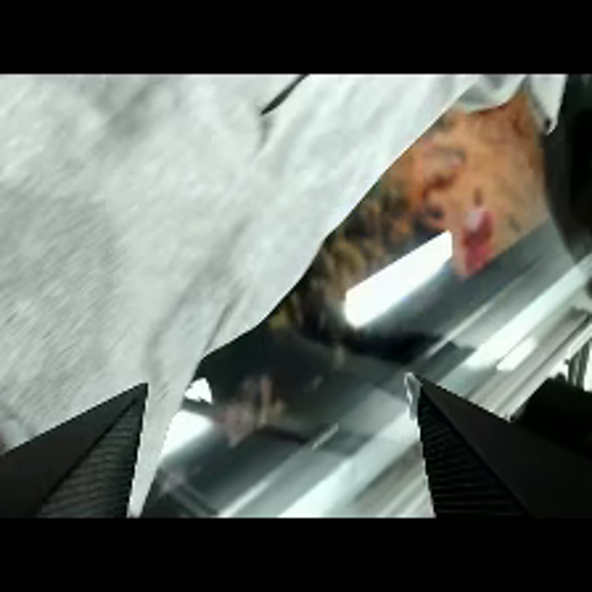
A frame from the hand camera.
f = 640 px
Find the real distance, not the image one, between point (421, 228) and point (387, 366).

11.1 centimeters

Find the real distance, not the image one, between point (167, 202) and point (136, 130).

3.7 centimeters

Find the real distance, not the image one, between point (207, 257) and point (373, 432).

25.3 centimeters

